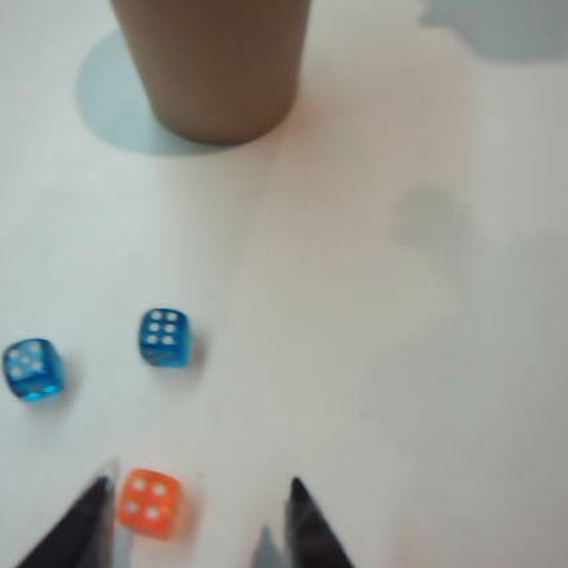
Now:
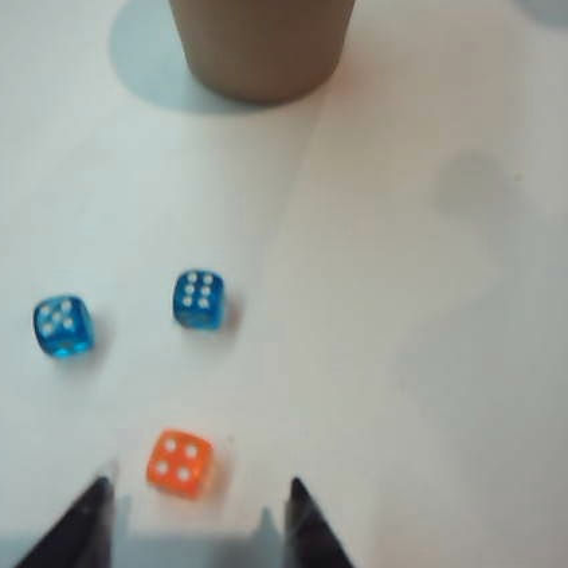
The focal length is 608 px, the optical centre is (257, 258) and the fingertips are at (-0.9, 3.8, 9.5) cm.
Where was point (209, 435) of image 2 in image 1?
[177, 473]
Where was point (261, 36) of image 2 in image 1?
[214, 80]
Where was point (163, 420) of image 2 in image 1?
[132, 459]
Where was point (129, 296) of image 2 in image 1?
[96, 336]
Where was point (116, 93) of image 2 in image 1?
[80, 137]
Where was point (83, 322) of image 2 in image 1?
[52, 365]
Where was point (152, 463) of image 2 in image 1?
[122, 503]
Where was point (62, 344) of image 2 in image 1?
[32, 387]
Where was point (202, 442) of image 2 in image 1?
[170, 480]
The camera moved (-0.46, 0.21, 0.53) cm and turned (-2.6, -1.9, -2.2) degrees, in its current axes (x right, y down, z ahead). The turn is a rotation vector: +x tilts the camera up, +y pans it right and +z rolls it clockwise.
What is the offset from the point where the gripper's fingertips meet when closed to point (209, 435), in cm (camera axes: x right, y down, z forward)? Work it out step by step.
Match in image 1: (177, 473)
Lens distortion: small
Without the rotation = (177, 473) rotated by (2.6, 1.9, 2.2) degrees = (191, 439)
Disparity in x = 191 - 209 = -18 px
Pixels from centre = 191 - 257 = -66 px
Depth = (focal length · move right - pixels from centre · move ahead) / disparity = (608 · (-0.46) - (-66) · 0.53) / (-18) = (-279.68 - (-34.98)) / (-18) = -244.7 / (-18) = 13.6 cm
Right of the camera = (x - centre x) · depth / focal length = (209 - 257) · 13.6 / 608 = -1.1 cm
Down from the camera = (y - centre y) · depth / focal length = (435 - 258) · 13.6 / 608 = 4.0 cm
Offset = (right, down, depth) - fingertips = (-1.1, 4.0, 13.6) - (-0.9, 3.8, 9.5) = (-0.2, 0.2, 4.1) cm
Would the fingertips close on that exact spot? no
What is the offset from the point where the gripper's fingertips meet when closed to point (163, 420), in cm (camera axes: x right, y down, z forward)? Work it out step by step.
Match in image 1: (132, 459)
Lens distortion: small
Without the rotation = (132, 459) rotated by (2.6, 1.9, 2.2) degrees = (147, 423)
Disparity in x = 147 - 163 = -16 px
Pixels from centre = 147 - 257 = -110 px
Depth = (focal length · move right - pixels from centre · move ahead) / disparity = (608 · (-0.46) - (-110) · 0.53) / (-16) = (-279.68 - (-58.3)) / (-16) = -221.38 / (-16) = 13.8 cm
Right of the camera = (x - centre x) · depth / focal length = (163 - 257) · 13.8 / 608 = -2.1 cm
Down from the camera = (y - centre y) · depth / focal length = (420 - 258) · 13.8 / 608 = 3.7 cm
Offset = (right, down, depth) - fingertips = (-2.1, 3.7, 13.8) - (-0.9, 3.8, 9.5) = (-1.2, -0.1, 4.3) cm
Would the fingertips close on that exact spot? no
